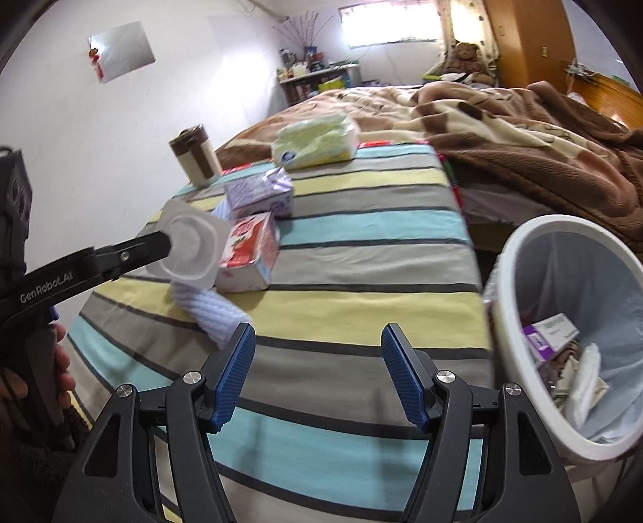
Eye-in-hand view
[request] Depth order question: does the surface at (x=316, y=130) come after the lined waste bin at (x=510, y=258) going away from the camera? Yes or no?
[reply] yes
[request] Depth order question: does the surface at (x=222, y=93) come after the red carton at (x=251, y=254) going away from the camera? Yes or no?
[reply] yes
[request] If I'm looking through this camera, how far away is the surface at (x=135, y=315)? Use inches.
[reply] approx. 9.5 inches
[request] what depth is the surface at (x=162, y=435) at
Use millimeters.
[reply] approx. 128 millimeters
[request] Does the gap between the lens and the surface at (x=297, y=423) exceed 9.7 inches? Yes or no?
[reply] no
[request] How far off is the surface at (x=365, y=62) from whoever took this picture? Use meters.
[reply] approx. 1.854 meters
